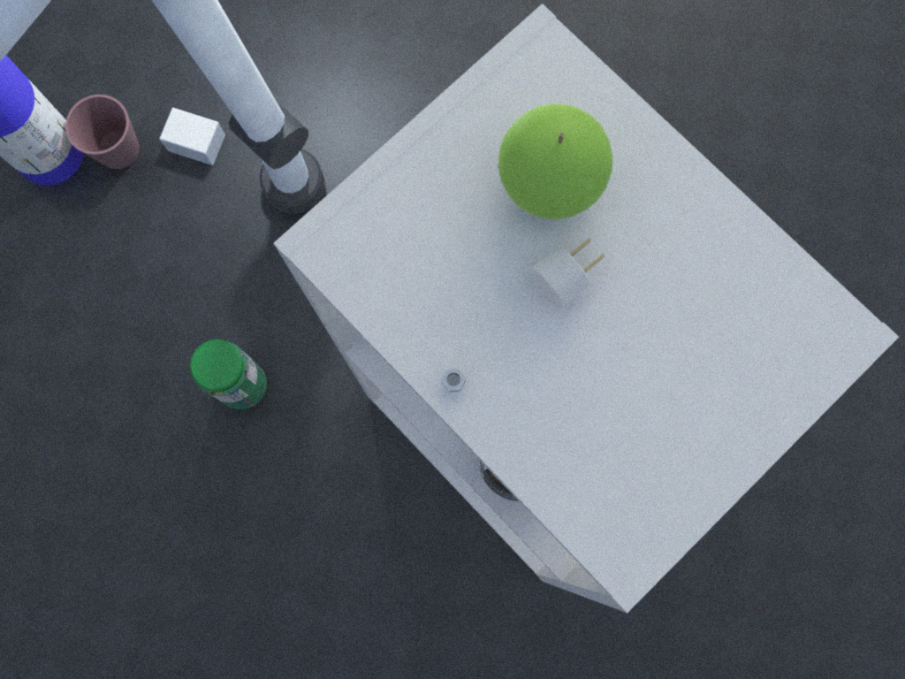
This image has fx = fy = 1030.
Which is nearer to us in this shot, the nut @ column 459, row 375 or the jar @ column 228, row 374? The nut is closer to the camera.
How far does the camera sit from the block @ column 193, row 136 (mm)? The camera is 1293mm from the block @ column 193, row 136.
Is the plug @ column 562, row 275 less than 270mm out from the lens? no
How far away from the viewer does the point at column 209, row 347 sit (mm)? It's about 1136mm away.
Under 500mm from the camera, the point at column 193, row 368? no
